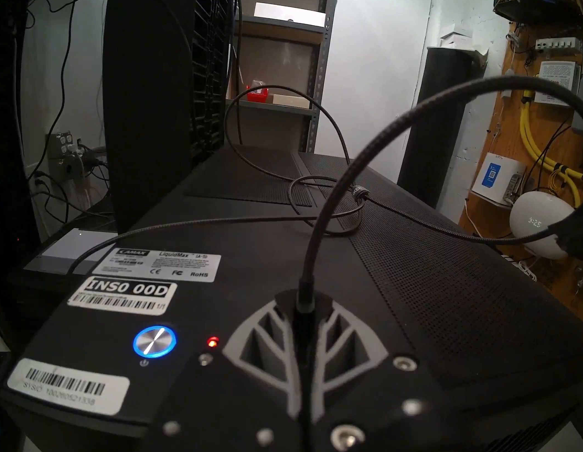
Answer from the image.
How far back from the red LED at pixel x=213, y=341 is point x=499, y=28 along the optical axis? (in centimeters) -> 97.7 cm
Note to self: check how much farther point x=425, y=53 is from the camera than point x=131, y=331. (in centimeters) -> 135.7 cm
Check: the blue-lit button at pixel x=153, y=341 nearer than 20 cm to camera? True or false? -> true
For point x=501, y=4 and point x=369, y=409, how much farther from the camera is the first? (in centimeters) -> 73.7 cm
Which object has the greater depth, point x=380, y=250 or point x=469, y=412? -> point x=380, y=250
